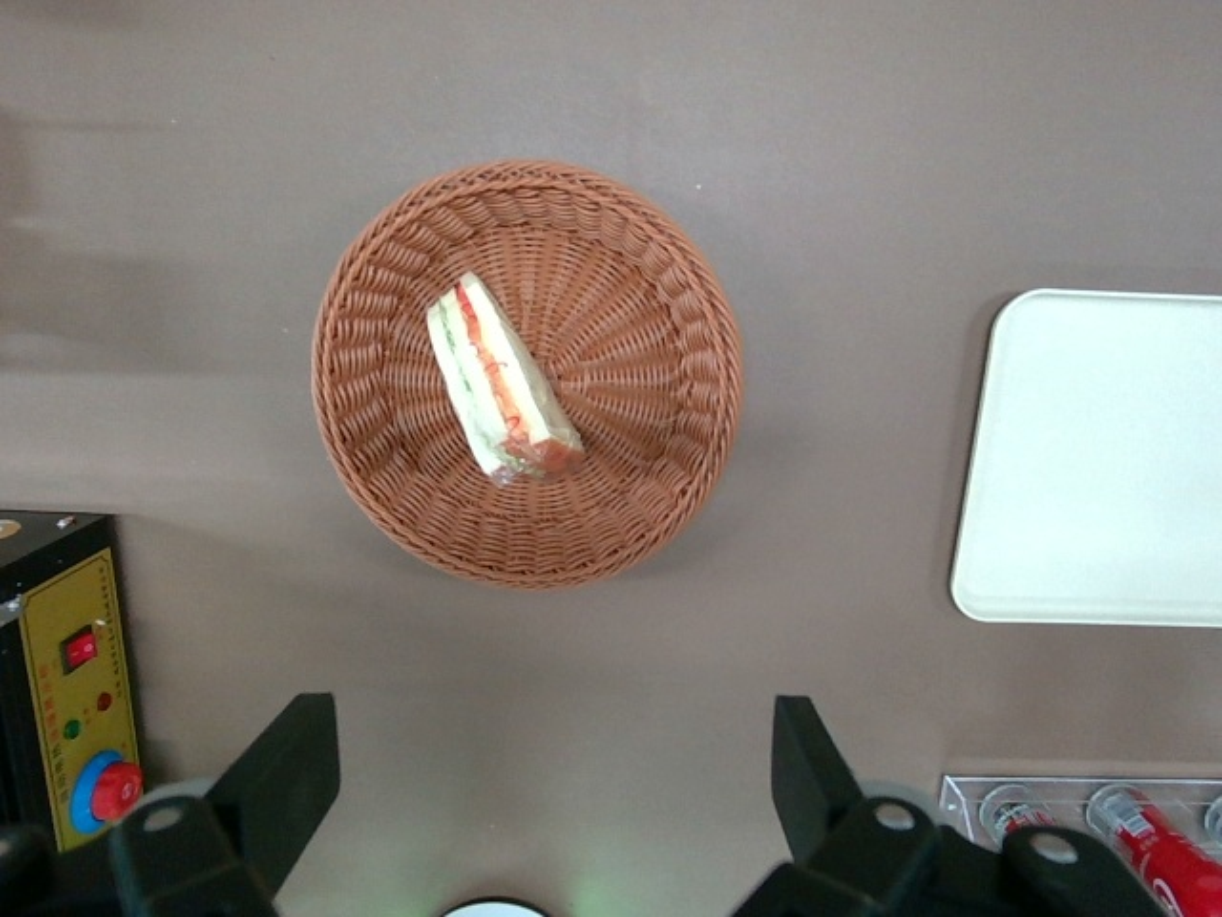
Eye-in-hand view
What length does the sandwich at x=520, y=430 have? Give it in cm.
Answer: 14.3cm.
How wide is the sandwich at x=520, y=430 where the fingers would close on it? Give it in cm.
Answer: 5.9cm.
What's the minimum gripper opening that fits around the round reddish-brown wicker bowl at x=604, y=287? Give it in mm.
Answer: 289mm.
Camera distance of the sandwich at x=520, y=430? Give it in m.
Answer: 0.440m.
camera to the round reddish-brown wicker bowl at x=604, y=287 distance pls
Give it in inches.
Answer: 20.8in.
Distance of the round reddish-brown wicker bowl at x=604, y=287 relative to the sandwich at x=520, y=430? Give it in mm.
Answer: 146mm.
